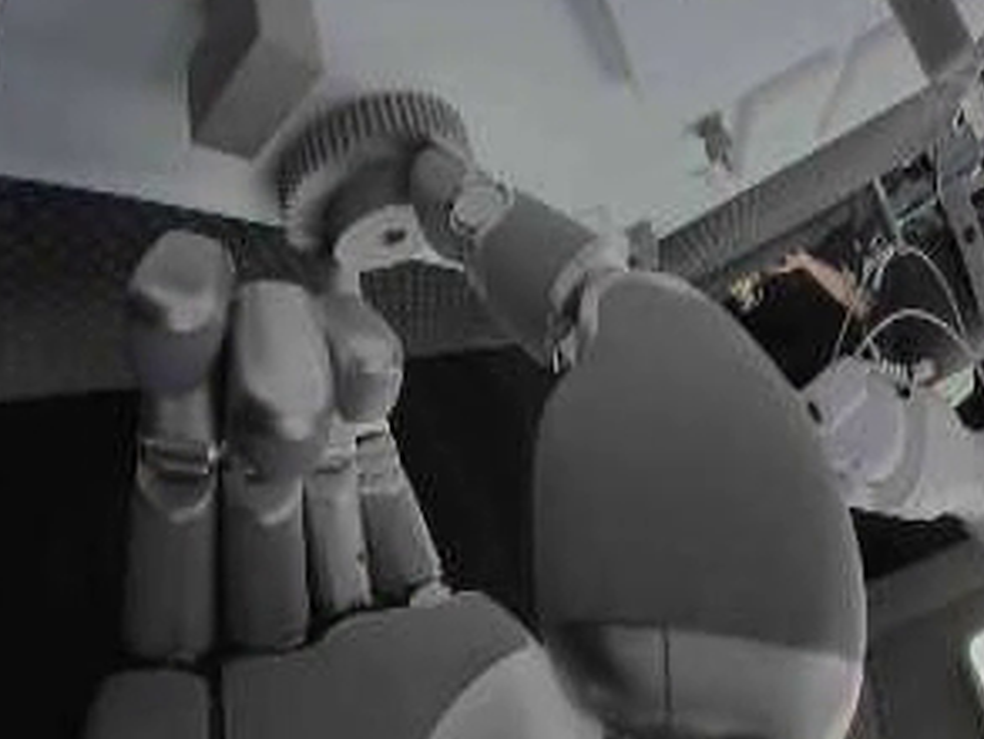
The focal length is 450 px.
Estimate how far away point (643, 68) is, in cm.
11.3
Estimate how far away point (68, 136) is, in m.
0.075
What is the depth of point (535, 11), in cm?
10.0
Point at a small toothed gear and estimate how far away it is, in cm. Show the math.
Location: (371, 136)
Endpoints: (284, 209), (442, 100)
Size in the image = √((442 − 284)² + (209 − 100)²) = 192 px
Real size ≈ 4.9 cm
Depth = focal length × real size / size in the image = 450 × 4.9 / 192 = 11.5 cm
